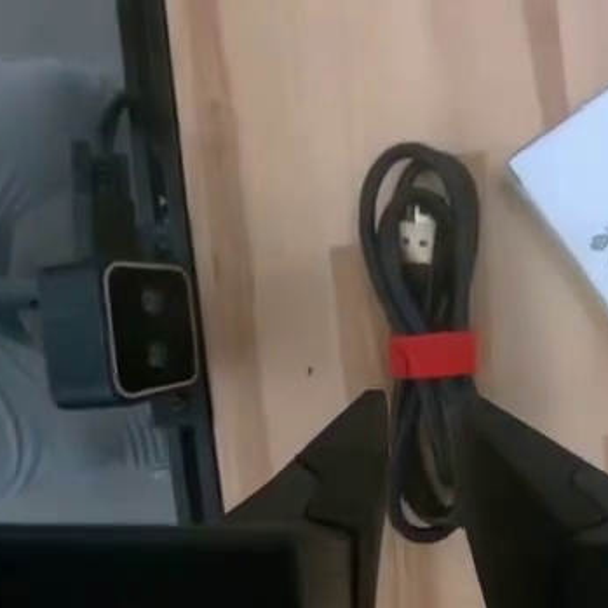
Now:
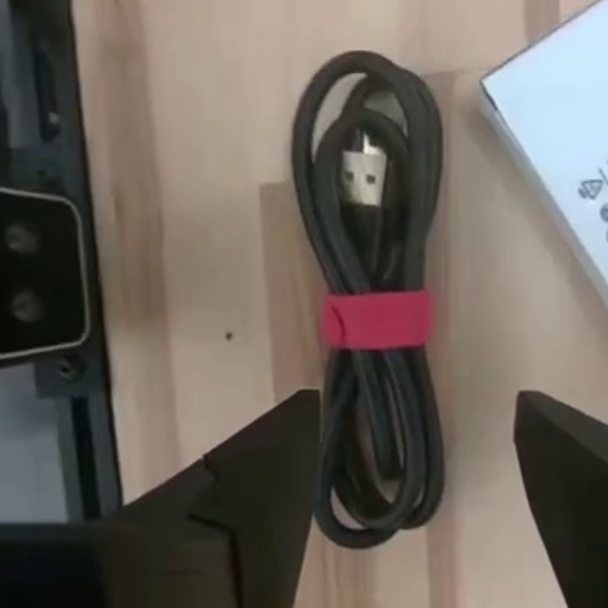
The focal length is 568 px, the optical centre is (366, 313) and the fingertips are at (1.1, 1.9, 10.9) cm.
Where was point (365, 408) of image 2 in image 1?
[426, 426]
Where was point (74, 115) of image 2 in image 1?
[179, 199]
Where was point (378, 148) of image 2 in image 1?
[428, 217]
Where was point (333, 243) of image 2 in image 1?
[395, 294]
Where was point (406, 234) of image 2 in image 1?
[453, 284]
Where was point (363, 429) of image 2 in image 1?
[425, 443]
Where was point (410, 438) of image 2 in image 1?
[462, 450]
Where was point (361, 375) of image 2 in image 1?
[422, 399]
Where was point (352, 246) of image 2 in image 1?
[411, 296]
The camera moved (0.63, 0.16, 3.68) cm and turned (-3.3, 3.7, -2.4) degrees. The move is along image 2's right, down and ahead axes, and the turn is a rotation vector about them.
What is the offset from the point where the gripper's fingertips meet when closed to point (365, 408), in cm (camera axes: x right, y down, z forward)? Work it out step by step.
Same point in image 1: (426, 426)
Lens distortion: small
Without the rotation = (426, 426) rotated by (3.3, -3.7, 2.4) degrees = (385, 394)
Parallax in x = 385 − 365 = 20 px
Pixels from centre = 385 − 366 = 19 px
Depth = (focal length × move right − pixels from centre × move ahead) ÷ parallax = (568 × 0.63 − 19 × 3.68) ÷ 20 = (357.84 − 69.92) ÷ 20 = 287.92 ÷ 20 = 14.4 cm
Right of the camera = (x − centre x) × depth ÷ focal length = (365 − 366) × 14.4 ÷ 568 = 0.0 cm
Down from the camera = (y − centre y) × depth ÷ focal length = (408 − 313) × 14.4 ÷ 568 = 2.4 cm
From the fingertips = (right, down, depth) − fingertips = (0.0, 2.4, 14.4) − (1.1, 1.9, 10.9) = (-1.1, 0.5, 3.5) cm
Between the fingers? no
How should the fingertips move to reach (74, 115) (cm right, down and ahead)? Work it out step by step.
Same point in image 1: (179, 199)
Lens distortion: small
Without the rotation = (179, 199) rotated by (3.3, -3.7, 2.4) degrees = (140, 153)
Parallax in x = 140 − 74 = 66 px
Pixels from centre = 140 − 366 = -226 px
Depth = (focal length × move right − pixels from centre × move ahead) ÷ parallax = (568 × 0.63 − (-226) × 3.68) ÷ 66 = (357.84 − (-831.68)) ÷ 66 = 1189.52 ÷ 66 = 18.0 cm
Right of the camera = (x − centre x) × depth ÷ focal length = (74 − 366) × 18.0 ÷ 568 = -9.3 cm
Down from the camera = (y − centre y) × depth ÷ focal length = (115 − 313) × 18.0 ÷ 568 = -6.3 cm
From the fingertips = (right, down, depth) − fingertips = (-9.3, -6.3, 18.0) − (1.1, 1.9, 10.9) = (-10.4, -8.2, 7.1) cm
Between the fingers? no
